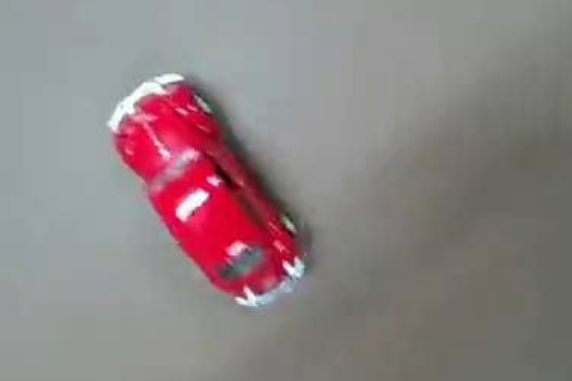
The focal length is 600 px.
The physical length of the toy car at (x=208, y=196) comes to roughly 11.4 centimetres.
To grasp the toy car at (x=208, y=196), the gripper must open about 4.4 centimetres.
